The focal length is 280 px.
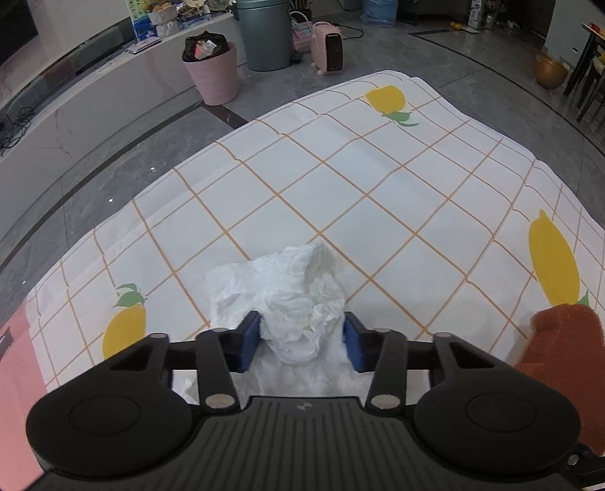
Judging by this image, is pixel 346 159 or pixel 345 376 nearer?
pixel 345 376

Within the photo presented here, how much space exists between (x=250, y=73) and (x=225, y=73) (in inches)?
12.40

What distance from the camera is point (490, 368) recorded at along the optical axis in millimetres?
61

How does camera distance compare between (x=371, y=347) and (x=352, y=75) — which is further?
(x=352, y=75)

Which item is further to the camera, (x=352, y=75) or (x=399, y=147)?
(x=352, y=75)

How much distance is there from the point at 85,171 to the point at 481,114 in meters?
1.698

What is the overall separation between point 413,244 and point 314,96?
197 millimetres

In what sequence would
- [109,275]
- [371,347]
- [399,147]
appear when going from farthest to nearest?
[399,147]
[109,275]
[371,347]

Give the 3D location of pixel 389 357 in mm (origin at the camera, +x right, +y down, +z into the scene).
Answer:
(26, 33, 79)

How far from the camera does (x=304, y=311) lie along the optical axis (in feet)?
0.449

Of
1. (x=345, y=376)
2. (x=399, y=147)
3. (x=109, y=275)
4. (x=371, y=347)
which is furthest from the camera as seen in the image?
(x=399, y=147)

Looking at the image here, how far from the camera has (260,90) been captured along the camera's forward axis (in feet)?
3.377

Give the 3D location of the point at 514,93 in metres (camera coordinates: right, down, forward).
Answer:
(1.181, -0.883, 1.048)

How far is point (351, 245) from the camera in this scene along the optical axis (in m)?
0.184

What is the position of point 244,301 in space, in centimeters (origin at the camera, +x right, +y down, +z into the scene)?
(-3.1, 2.6, 14.6)

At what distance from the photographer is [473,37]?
5.226 feet

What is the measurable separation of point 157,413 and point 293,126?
0.827 feet

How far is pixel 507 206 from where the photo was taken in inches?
7.59

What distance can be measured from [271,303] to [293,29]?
146.3cm

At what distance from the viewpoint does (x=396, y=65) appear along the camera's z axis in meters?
1.122

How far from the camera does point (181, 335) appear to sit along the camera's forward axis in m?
0.160

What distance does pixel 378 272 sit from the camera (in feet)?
0.569

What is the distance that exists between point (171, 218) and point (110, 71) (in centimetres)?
117.5
